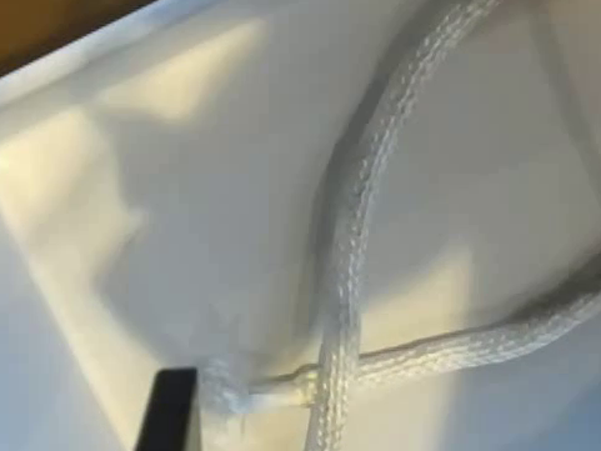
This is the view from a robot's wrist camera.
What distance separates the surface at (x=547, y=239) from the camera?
375 mm.
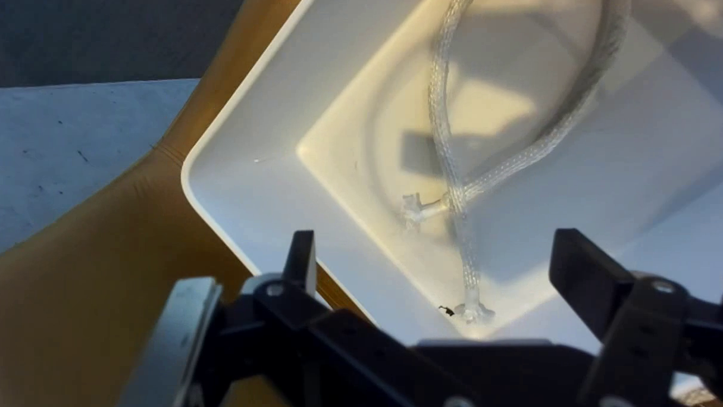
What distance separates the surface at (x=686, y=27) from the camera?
319 mm.
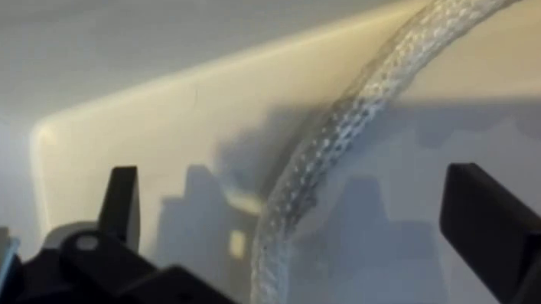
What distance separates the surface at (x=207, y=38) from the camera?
212 mm.
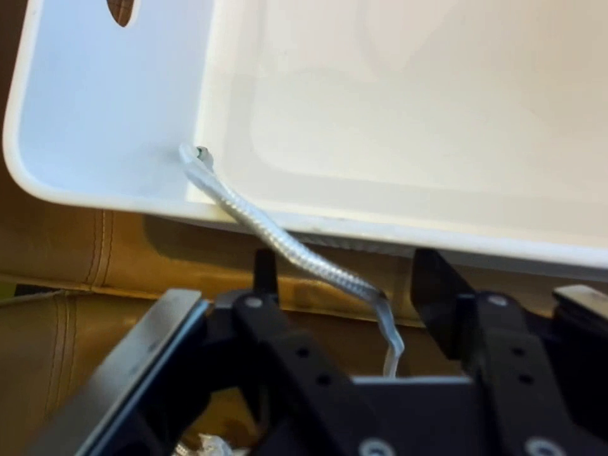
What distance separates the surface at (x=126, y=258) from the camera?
300 mm.
